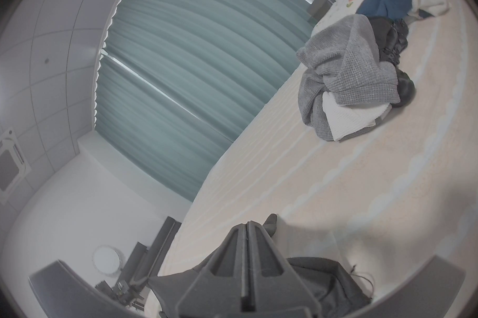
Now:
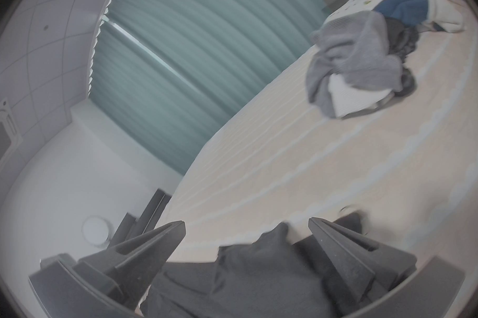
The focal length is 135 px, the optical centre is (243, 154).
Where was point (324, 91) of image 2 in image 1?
[318, 111]
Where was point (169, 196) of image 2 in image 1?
[179, 223]
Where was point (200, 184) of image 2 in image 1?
[207, 213]
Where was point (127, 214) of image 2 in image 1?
[138, 243]
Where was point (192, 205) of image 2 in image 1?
[199, 236]
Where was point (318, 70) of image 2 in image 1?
[310, 89]
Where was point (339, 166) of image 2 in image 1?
[339, 198]
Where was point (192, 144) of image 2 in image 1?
[199, 170]
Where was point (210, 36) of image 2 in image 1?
[206, 65]
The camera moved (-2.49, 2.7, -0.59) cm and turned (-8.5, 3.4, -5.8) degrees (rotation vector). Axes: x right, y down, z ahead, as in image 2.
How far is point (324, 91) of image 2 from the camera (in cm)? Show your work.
Match in image 1: (318, 111)
Lens distortion: too large to triangulate
Estimated depth ≈ 22.8 cm
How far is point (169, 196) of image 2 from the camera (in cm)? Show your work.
Match in image 1: (179, 223)
Lens distortion: too large to triangulate
Estimated depth ≈ 215.7 cm
